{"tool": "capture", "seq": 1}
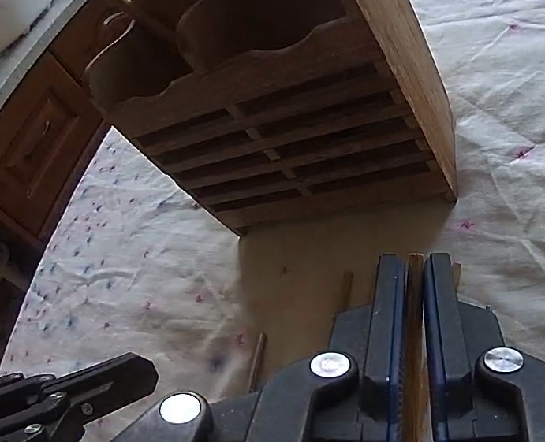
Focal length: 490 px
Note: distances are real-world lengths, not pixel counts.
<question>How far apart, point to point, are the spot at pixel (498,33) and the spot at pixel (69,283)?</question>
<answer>15.2 in</answer>
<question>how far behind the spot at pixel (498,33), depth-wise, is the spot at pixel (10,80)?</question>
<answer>26.2 in</answer>
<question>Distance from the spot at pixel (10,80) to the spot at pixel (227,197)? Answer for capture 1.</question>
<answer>36.1 in</answer>
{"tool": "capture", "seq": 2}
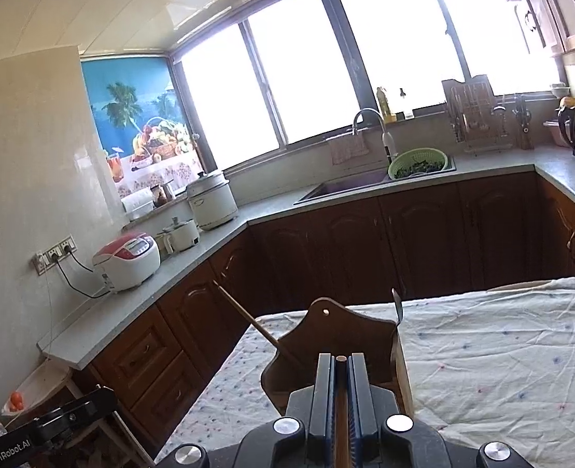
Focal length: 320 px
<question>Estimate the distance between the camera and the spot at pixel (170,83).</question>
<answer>89.9 in</answer>
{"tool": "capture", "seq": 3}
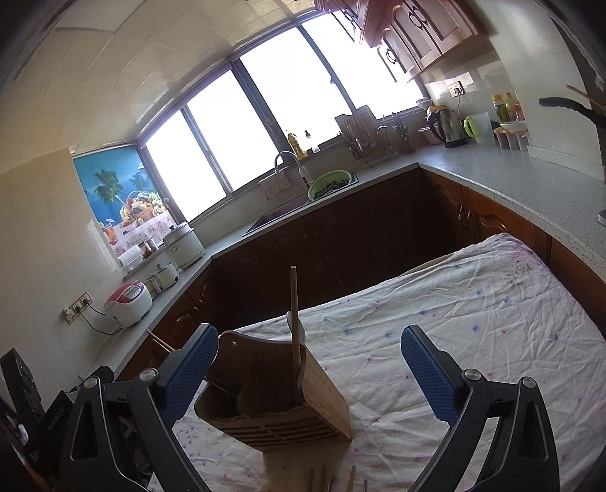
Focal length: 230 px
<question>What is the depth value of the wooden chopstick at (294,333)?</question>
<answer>7.8 in</answer>
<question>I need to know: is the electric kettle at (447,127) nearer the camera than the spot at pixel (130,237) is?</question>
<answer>yes</answer>
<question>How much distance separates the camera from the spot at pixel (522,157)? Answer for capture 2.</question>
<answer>43.8 in</answer>
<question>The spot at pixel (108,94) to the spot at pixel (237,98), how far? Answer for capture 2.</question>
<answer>38.2 in</answer>
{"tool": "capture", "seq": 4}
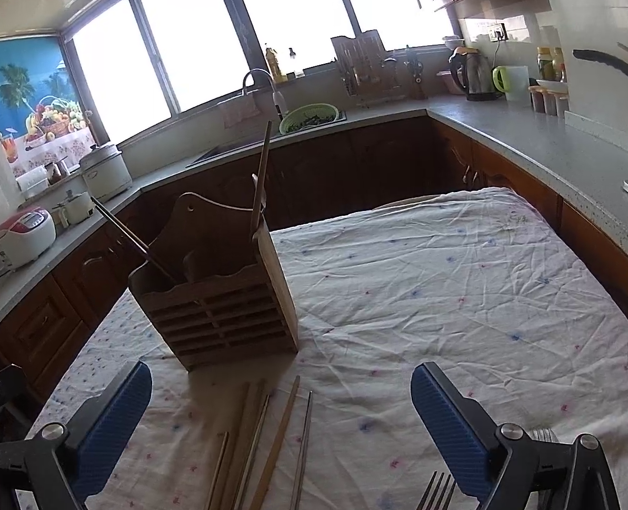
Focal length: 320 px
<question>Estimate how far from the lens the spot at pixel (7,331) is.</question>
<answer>25.4 in</answer>
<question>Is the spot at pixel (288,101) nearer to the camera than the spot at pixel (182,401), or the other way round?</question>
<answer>the spot at pixel (182,401)</answer>
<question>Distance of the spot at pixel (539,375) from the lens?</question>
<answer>8.9 in</answer>
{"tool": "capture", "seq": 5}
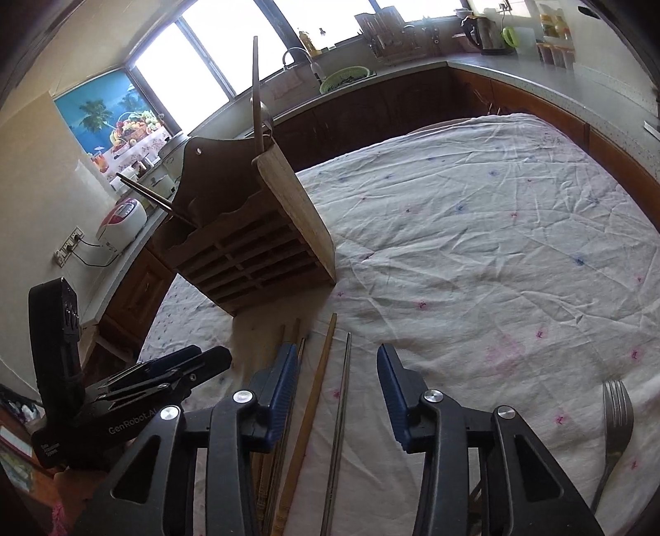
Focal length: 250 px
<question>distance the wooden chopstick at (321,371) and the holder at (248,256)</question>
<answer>4.7 in</answer>
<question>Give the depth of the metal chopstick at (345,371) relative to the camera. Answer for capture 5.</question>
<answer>7.3 in</answer>
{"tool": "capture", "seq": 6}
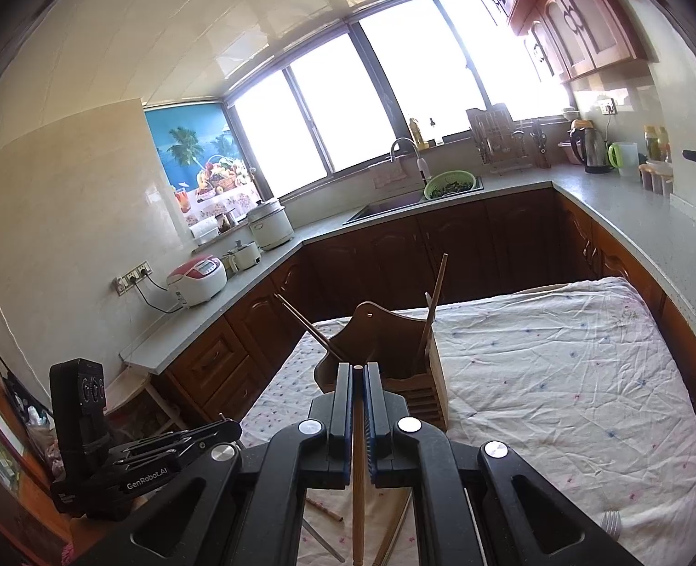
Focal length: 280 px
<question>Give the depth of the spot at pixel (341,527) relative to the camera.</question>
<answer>9.8 in</answer>
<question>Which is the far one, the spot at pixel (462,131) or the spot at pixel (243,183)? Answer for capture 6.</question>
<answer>the spot at pixel (243,183)</answer>
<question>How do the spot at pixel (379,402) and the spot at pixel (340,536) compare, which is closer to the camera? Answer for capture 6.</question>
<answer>the spot at pixel (379,402)</answer>
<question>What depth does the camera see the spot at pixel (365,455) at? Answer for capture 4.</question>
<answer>8.6 in</answer>
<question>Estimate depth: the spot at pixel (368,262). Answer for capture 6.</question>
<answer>62.6 in</answer>
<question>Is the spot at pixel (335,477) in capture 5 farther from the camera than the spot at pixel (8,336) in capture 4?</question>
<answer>no</answer>
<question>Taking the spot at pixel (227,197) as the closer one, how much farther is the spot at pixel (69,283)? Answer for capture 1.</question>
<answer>4.9 in</answer>
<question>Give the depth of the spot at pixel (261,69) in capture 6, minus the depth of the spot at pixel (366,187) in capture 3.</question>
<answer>26.6 in</answer>
